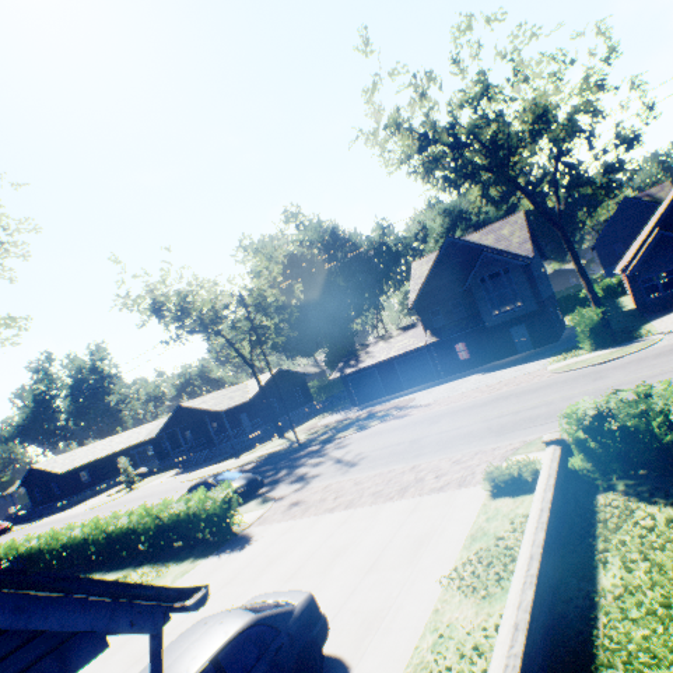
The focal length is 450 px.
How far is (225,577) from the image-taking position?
43.6 feet

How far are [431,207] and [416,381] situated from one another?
41322 millimetres

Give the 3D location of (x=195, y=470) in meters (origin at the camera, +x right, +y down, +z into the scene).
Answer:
(-13.46, 13.06, 43.78)

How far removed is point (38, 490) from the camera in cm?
6346

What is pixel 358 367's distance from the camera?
4245 centimetres

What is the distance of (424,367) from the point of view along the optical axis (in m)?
40.2

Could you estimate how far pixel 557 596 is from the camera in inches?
266

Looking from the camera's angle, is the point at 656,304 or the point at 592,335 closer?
the point at 592,335

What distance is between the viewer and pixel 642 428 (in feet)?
29.1

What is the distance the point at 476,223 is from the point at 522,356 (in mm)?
39471

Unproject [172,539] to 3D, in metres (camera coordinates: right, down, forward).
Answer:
(-6.65, 8.37, 18.58)

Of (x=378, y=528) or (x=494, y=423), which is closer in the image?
(x=378, y=528)

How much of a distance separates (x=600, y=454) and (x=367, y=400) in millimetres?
34758

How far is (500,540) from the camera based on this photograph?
9076 millimetres

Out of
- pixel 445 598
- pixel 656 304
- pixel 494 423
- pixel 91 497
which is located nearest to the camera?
pixel 445 598

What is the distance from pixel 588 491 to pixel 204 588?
899 cm

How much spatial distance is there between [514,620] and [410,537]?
5.60m

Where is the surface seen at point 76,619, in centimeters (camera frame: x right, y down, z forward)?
(-184, 203, 326)

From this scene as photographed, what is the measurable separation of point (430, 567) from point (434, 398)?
22121 millimetres

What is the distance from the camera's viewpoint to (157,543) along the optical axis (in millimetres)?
18778

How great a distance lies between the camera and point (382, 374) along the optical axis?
4239cm

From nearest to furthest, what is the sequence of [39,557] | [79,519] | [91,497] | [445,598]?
[445,598]
[39,557]
[79,519]
[91,497]

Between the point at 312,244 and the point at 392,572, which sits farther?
the point at 312,244
